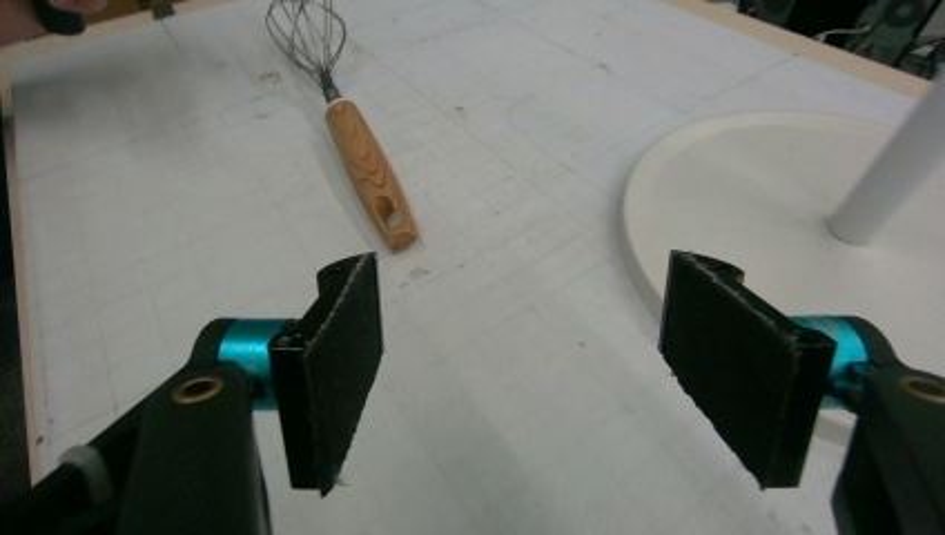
Moving the whisk so it sits at the wooden handle: farther from the camera, or closer to the camera? closer
To get to the wooden handle, what vertical direction in the photo does the whisk need to move in? down
Is the wooden handle narrow enough for a 0.011 m grip? no
To get the whisk to the horizontal middle of the wrist-camera image, which way does it need to be moved sideways? right
